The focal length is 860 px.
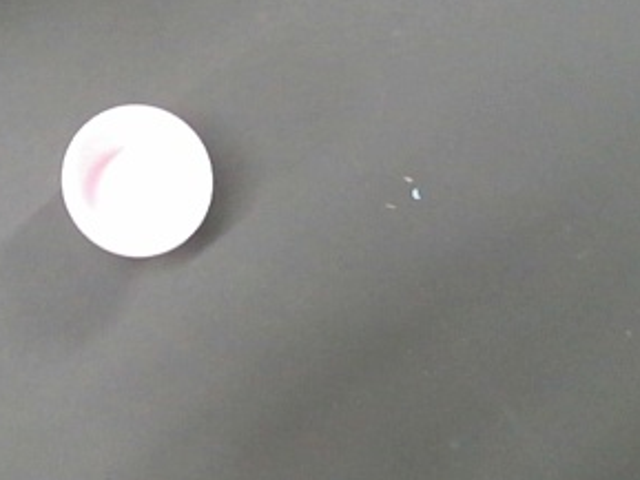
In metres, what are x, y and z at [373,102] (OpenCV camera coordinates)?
(0.033, -0.087, 0.553)

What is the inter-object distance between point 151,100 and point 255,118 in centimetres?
6.4

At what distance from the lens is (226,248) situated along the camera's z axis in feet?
1.73

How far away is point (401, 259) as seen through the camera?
55.7cm

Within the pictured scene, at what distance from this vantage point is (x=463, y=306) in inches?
22.36

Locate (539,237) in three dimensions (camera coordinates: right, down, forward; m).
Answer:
(0.145, -0.001, 0.583)

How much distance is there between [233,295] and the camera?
52.7 cm

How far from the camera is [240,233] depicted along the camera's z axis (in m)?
0.53

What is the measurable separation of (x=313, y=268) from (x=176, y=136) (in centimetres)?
13.6

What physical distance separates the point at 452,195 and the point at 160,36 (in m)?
0.21

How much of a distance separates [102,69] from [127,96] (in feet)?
0.07

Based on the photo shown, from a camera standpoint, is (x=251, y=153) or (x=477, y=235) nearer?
(x=251, y=153)

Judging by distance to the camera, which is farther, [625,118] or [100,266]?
[625,118]

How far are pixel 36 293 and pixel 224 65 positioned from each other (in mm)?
178

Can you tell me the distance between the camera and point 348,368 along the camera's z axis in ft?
1.79

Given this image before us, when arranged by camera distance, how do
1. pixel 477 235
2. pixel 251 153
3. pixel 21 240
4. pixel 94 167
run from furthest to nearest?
pixel 477 235 > pixel 251 153 > pixel 21 240 > pixel 94 167

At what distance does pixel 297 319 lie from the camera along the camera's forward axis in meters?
0.54

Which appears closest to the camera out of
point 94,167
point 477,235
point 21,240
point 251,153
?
point 94,167

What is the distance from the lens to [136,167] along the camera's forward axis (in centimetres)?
47.4

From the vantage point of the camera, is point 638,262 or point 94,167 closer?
point 94,167

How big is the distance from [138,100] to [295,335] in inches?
6.81

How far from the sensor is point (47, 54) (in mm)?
499

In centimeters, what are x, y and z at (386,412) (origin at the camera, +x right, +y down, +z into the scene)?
(4.2, 11.2, 55.2)
